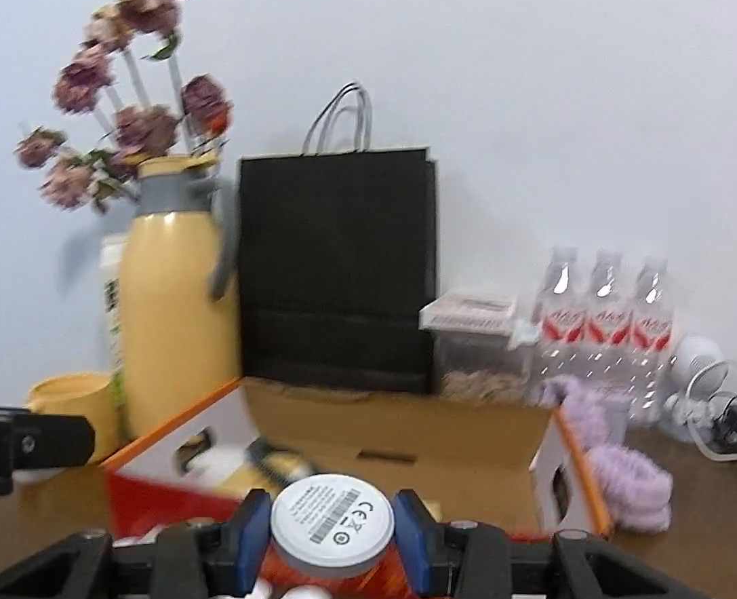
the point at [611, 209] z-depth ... 0.610 m
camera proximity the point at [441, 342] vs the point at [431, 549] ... The point at [431, 549]
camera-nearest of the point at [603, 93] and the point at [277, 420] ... The point at [277, 420]
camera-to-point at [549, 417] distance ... 0.449 m
